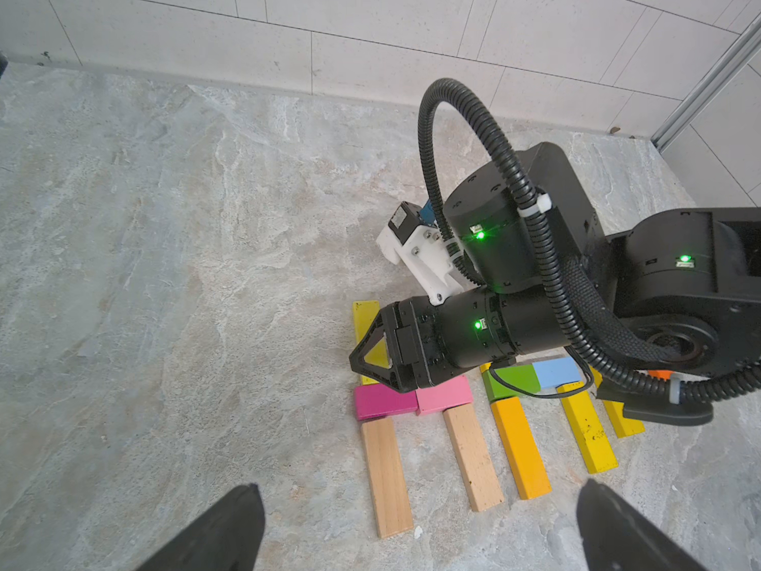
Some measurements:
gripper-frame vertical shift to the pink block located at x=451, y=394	15.0 cm down
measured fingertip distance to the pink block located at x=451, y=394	26.1 cm
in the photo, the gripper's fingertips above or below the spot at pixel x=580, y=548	above
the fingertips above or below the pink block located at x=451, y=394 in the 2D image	below
